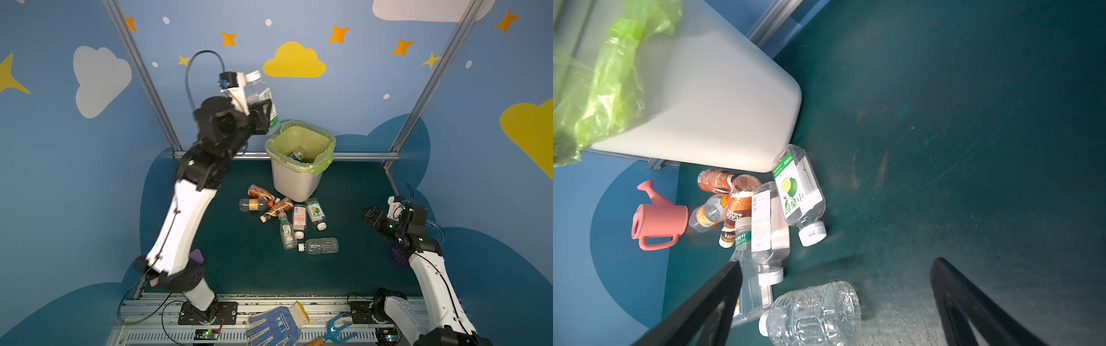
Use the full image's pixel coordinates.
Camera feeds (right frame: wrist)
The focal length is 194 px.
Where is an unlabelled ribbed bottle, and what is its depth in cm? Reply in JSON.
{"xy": [816, 311], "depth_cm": 22.5}
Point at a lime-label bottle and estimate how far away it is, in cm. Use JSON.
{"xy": [798, 192], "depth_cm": 30.6}
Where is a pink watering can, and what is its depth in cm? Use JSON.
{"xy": [657, 215], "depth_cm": 58.4}
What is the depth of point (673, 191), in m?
0.77
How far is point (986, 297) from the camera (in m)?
0.07
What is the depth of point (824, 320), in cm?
21.7
